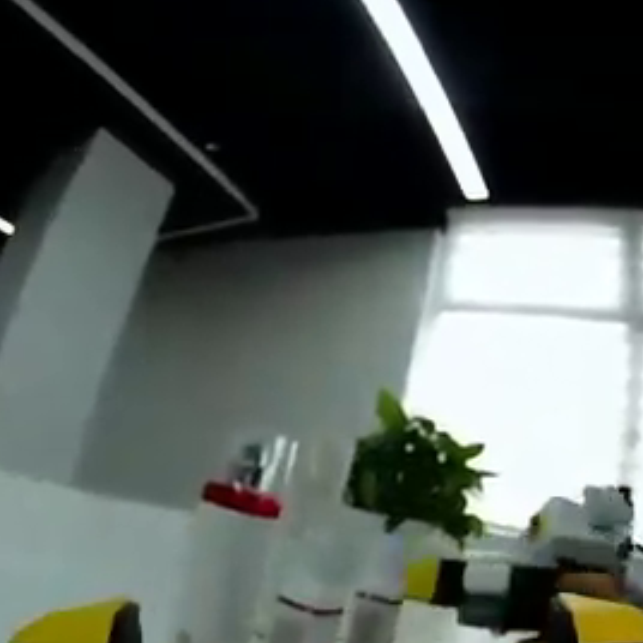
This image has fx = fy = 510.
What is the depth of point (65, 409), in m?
2.611
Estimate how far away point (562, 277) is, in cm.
249.0
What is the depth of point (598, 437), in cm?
215.1
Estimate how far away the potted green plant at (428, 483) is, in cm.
104.8
